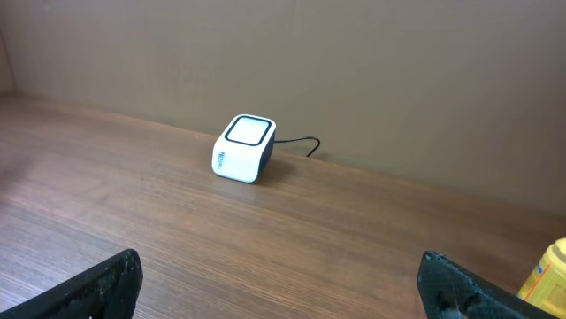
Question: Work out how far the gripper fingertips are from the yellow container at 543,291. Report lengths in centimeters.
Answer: 36.0

